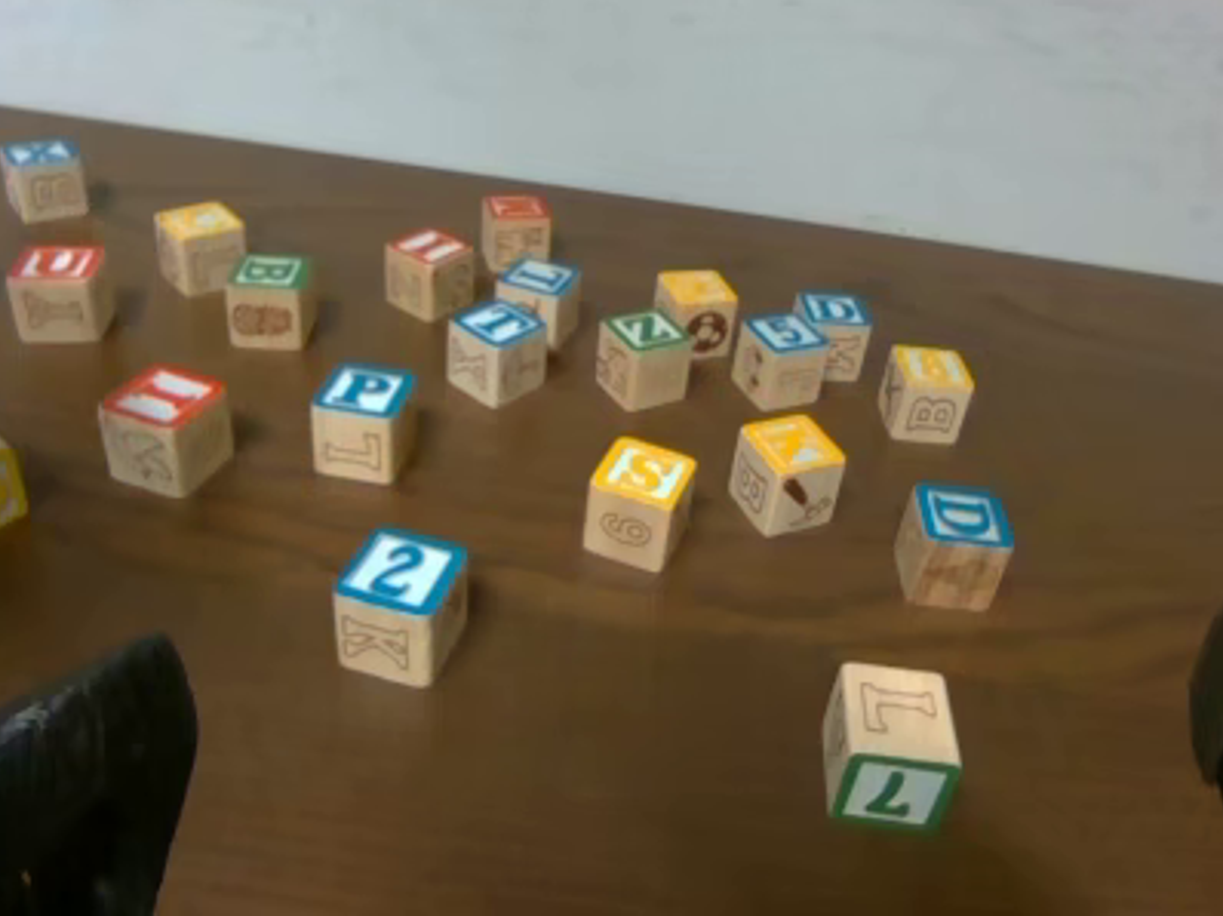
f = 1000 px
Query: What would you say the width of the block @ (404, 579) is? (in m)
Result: It measures about 0.039 m.
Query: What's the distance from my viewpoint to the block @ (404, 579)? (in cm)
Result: Looks like 28.3 cm.
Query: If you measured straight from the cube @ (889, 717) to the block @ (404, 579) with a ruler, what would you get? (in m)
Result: Roughly 0.140 m in a straight line.
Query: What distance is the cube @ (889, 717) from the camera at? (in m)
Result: The cube @ (889, 717) sits about 0.267 m away.
